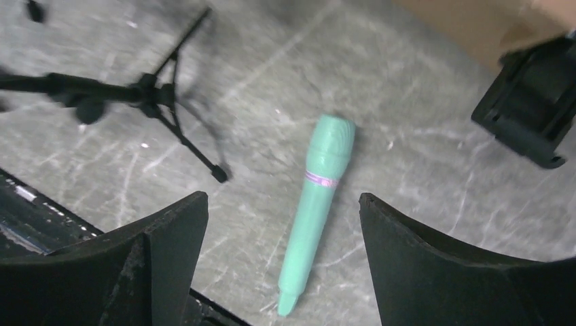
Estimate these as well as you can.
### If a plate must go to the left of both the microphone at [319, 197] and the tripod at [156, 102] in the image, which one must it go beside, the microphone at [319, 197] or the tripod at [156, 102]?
the tripod

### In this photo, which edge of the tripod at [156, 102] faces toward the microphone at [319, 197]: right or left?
right

